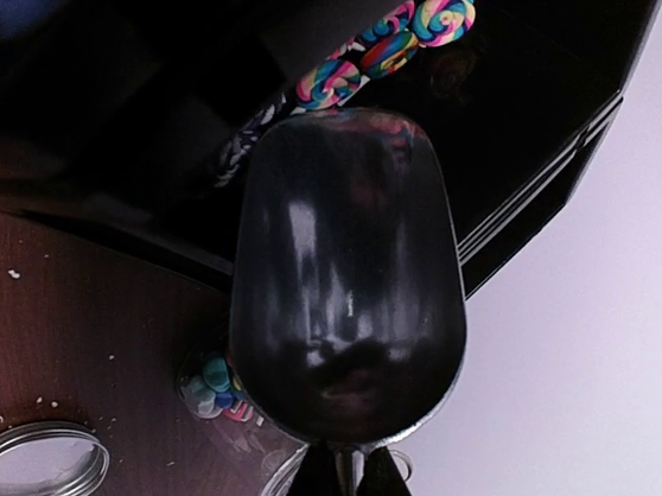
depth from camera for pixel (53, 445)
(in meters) In this image, the depth of pixel (53, 445) is roughly 0.17 m.
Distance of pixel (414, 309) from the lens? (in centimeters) Pixel (414, 309) is at a depth of 9 cm.
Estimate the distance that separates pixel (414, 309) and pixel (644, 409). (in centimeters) The estimated distance from pixel (644, 409) to pixel (414, 309) is 59 cm.
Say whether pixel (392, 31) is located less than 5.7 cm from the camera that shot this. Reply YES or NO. NO
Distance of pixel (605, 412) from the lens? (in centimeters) The distance from the camera to pixel (605, 412) is 46 cm.
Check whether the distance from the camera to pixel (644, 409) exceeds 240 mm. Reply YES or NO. YES
